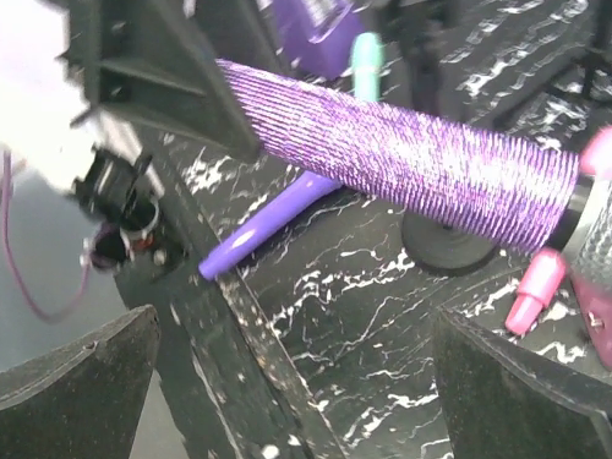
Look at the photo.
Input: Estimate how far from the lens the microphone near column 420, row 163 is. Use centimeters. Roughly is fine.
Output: 20 centimeters
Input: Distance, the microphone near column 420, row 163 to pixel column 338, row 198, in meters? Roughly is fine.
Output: 0.42 meters
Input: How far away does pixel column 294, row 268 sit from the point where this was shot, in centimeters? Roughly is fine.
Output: 59 centimeters
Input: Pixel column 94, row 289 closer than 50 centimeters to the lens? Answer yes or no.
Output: no
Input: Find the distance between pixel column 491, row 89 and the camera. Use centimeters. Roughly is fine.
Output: 61 centimeters
